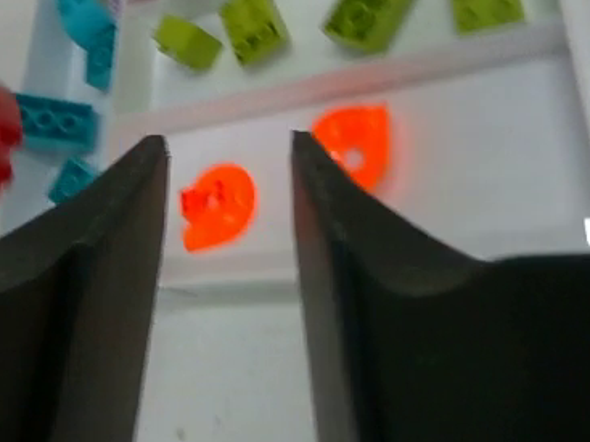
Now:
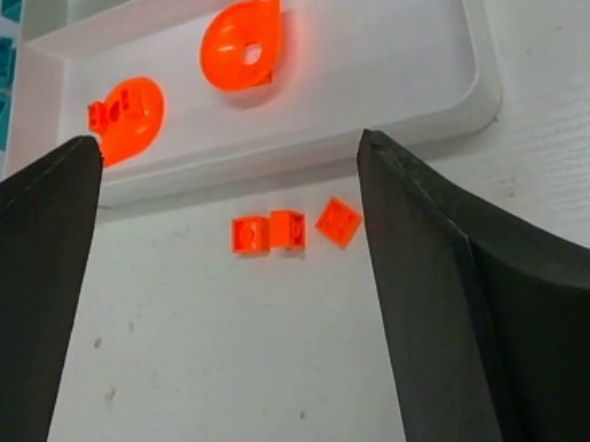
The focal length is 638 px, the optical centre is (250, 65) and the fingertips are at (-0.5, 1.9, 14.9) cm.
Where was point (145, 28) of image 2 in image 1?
[238, 116]
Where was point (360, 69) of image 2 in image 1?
[469, 189]
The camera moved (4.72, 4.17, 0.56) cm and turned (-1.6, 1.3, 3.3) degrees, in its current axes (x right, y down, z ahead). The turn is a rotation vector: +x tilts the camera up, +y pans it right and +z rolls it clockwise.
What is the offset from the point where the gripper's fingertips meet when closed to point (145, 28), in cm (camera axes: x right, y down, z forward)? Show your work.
Match in image 1: (238, 116)
Lens distortion: small
Corrected for the turn = (238, 116) rotated by (1.6, -1.3, -3.3) degrees = (226, 99)
Parallax in x = 226 − 145 = 81 px
Pixels from centre = 226 − 250 = -24 px
Depth = (focal length × move right − pixels from centre × move ahead) / parallax = (638 × 4.72 − (-24) × 0.56) / 81 = (3011.36 − (-13.44)) / 81 = 3024.8 / 81 = 37.3 cm
Right of the camera = (x − centre x) × depth / focal length = (145 − 250) × 37.3 / 638 = -6.1 cm
Down from the camera = (y − centre y) × depth / focal length = (28 − 65) × 37.3 / 638 = -2.2 cm
From the fingertips = (right, down, depth) − fingertips = (-6.1, -2.2, 37.3) − (-0.5, 1.9, 14.9) = (-5.6, -4.1, 22.4) cm
Would the fingertips close on that exact spot? no
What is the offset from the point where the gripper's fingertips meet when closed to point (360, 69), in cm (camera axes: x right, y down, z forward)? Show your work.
Match in image 1: (469, 189)
Lens distortion: small
Corrected for the turn = (469, 189) rotated by (1.6, -1.3, -3.3) degrees = (458, 158)
Parallax in x = 458 − 360 = 98 px
Pixels from centre = 458 − 250 = 208 px
Depth = (focal length × move right − pixels from centre × move ahead) / parallax = (638 × 4.72 − 208 × 0.56) / 98 = (3011.36 − 116.48) / 98 = 2894.88 / 98 = 29.5 cm
Right of the camera = (x − centre x) × depth / focal length = (360 − 250) × 29.5 / 638 = 5.1 cm
Down from the camera = (y − centre y) × depth / focal length = (69 − 65) × 29.5 / 638 = 0.2 cm
From the fingertips = (right, down, depth) − fingertips = (5.1, 0.2, 29.5) − (-0.5, 1.9, 14.9) = (5.6, -1.7, 14.6) cm
Would the fingertips close on that exact spot? no
